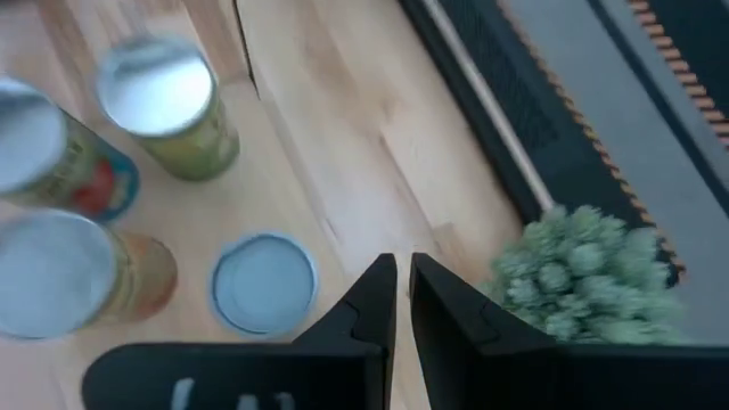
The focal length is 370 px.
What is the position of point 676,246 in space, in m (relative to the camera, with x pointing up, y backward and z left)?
(-0.165, -1.439, -1.219)

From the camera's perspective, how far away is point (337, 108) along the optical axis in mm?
393

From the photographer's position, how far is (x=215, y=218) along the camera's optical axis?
305 millimetres

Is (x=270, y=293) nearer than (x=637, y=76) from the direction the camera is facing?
Yes

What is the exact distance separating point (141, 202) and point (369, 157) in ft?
0.70

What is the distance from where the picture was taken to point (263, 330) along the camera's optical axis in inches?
8.45

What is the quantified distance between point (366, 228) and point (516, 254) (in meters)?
0.14

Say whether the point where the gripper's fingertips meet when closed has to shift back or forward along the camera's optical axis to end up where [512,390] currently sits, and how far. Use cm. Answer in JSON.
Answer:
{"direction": "back", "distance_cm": 6.1}

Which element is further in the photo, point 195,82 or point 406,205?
point 406,205

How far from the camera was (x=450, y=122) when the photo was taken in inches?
16.16

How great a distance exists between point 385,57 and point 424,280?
1.249ft

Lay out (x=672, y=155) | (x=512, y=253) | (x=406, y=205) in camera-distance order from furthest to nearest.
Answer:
(x=672, y=155), (x=406, y=205), (x=512, y=253)

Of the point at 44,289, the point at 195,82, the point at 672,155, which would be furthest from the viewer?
the point at 672,155

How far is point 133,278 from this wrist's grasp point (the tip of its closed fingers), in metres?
0.19

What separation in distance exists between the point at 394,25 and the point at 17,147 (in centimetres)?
36.9

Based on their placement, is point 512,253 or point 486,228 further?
point 486,228

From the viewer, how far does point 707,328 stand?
54.35 inches

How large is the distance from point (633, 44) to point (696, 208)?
30.96 inches

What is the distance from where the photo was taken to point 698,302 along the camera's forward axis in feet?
4.60

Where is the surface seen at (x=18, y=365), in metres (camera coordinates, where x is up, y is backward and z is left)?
(-0.131, -0.296, 0.291)

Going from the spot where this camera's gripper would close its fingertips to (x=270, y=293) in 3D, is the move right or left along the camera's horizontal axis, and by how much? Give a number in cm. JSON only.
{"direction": "left", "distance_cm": 7.4}

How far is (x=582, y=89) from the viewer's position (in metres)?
1.55

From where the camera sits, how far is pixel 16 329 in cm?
18.2

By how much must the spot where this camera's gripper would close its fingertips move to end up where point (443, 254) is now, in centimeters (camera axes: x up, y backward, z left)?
(-3.2, -26.5, -6.3)

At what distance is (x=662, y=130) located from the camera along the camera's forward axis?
1.56 meters

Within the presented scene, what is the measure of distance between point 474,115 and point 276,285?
0.29 meters

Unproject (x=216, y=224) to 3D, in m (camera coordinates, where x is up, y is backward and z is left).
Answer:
(-0.016, -0.304, 0.131)
